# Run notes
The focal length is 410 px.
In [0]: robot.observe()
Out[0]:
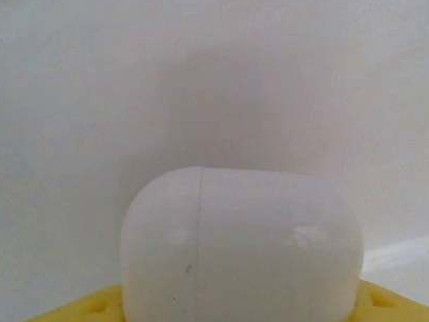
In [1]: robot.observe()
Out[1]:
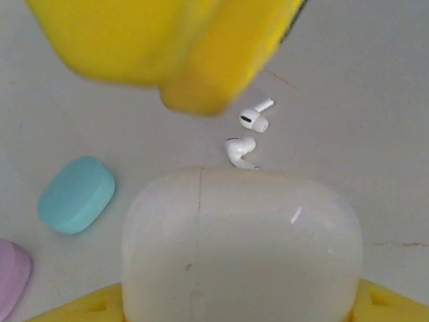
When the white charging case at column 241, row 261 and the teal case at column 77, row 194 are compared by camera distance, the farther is the teal case.
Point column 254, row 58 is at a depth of 10 cm.
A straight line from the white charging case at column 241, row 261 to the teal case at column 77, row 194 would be 25 cm long.
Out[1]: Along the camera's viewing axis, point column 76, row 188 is 30 cm out.
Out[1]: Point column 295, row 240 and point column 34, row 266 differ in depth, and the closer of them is point column 295, row 240.
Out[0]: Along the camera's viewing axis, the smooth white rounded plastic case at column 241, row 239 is 7 cm out.
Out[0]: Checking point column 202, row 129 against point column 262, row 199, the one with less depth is point column 262, row 199.
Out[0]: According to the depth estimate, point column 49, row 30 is 11 cm from the camera.
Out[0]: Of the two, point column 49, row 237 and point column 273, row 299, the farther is point column 49, row 237.
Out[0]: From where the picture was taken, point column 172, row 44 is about 12 cm away.
